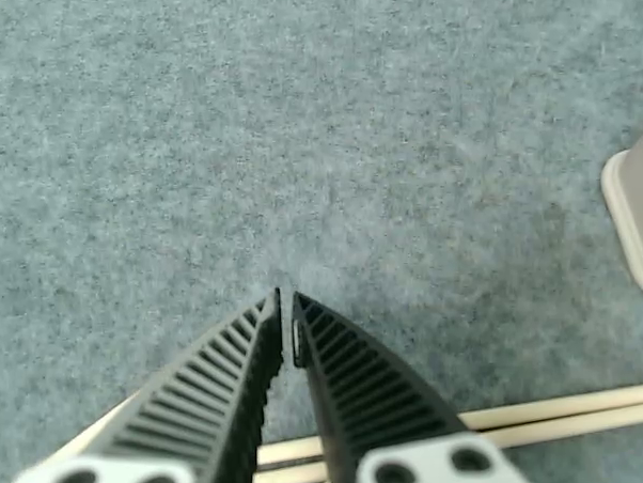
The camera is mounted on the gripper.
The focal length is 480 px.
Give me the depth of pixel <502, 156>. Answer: Around 21.0 cm.
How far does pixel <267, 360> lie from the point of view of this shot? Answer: Around 11.3 cm.
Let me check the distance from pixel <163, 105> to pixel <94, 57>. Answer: Around 5.3 cm.
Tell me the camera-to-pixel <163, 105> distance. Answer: Around 23.4 cm.
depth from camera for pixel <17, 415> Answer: Around 17.4 cm.
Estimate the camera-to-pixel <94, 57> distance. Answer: Around 25.0 cm.
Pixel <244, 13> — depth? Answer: Around 26.0 cm.
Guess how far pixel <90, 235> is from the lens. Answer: Around 20.4 cm.
